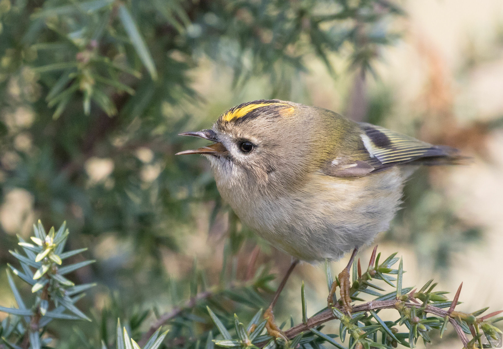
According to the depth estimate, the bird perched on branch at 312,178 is 0.19 m from the camera.
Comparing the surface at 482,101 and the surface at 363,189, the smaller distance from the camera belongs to the surface at 363,189.
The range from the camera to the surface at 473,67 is 0.26 m.
